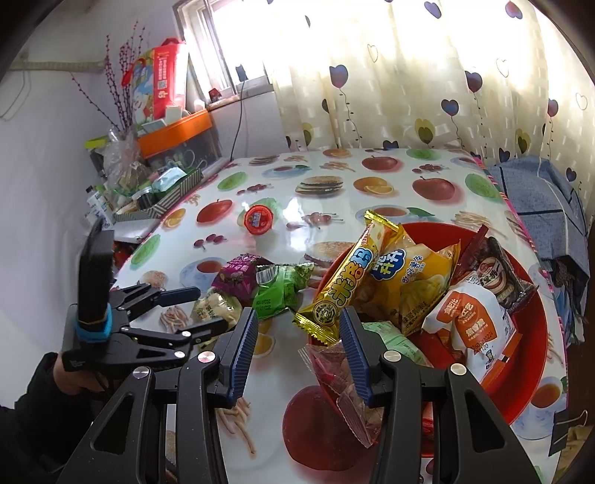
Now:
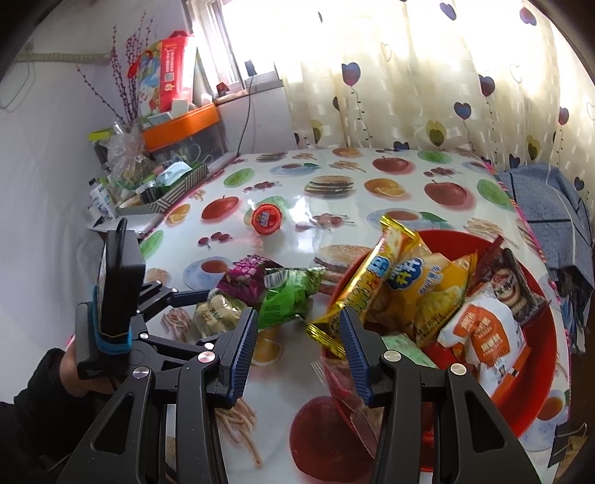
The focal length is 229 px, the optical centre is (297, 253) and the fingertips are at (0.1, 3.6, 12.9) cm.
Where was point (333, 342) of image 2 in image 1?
[319, 330]
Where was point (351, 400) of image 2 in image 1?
[336, 384]
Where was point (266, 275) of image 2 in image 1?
[257, 272]
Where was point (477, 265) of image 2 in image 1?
[462, 254]
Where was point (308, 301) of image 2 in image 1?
[298, 295]
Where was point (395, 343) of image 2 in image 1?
[377, 328]
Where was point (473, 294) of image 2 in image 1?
[458, 282]
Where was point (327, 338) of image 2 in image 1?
[314, 327]
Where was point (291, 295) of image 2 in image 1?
[281, 289]
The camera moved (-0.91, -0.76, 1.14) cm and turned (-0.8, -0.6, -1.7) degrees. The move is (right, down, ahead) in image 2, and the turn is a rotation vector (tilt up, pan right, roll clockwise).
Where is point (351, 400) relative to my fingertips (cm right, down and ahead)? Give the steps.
In image 1: (336, 384)
Lens distortion: too large to triangulate
Depth ≈ 11.4 cm
Right of the camera ≈ 3.2 cm
Down from the camera ≈ 8.8 cm
From the fingertips = (right, down, depth) − fingertips = (3.2, 8.8, 11.4) − (0.1, 3.6, 12.9) = (3.1, 5.2, -1.5) cm
Between the fingers? no
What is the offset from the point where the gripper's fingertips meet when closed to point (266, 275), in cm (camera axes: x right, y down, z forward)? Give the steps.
In image 1: (257, 272)
Lens distortion: small
With the camera's turn undone = (257, 272) rotated by (0.8, 0.6, 1.7) degrees = (259, 268)
Parallax in x = 259 − 266 = -7 px, too small to triangulate
Depth ≈ 24.9 cm
Right of the camera = (x − centre x) × depth / focal length = (266 − 297) × 24.9 / 229 = -3.4 cm
Down from the camera = (y − centre y) × depth / focal length = (275 − 253) × 24.9 / 229 = 2.4 cm
From the fingertips = (right, down, depth) − fingertips = (-3.4, 2.4, 24.9) − (0.1, 3.6, 12.9) = (-3.5, -1.2, 12.0) cm
Between the fingers? no
